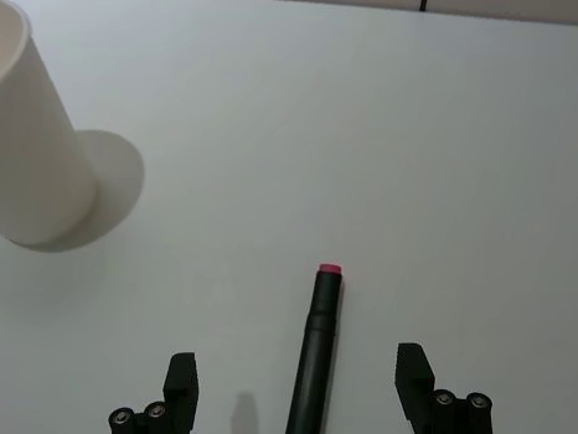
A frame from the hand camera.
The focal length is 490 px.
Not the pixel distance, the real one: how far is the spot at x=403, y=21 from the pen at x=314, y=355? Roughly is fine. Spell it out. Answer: two hundred sixty-one millimetres
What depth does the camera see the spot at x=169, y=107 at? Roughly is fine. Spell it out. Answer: three hundred thirty-seven millimetres
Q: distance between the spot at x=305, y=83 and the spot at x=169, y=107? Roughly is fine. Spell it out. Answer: ninety-six millimetres
